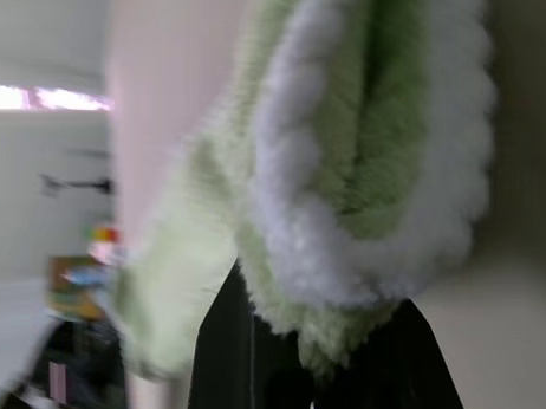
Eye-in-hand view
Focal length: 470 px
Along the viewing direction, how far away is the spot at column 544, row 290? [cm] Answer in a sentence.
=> In this image, the depth of the spot at column 544, row 290 is roughly 8 centimeters.
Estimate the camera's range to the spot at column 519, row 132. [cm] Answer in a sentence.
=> The spot at column 519, row 132 appears at a camera distance of 8 centimeters.
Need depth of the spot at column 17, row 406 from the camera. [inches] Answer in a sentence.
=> The spot at column 17, row 406 has a depth from the camera of 15 inches.
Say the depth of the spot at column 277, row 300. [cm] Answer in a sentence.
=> The spot at column 277, row 300 is at a depth of 6 centimeters.
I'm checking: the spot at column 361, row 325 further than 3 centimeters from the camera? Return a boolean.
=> true
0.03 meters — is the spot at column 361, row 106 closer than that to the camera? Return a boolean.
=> false
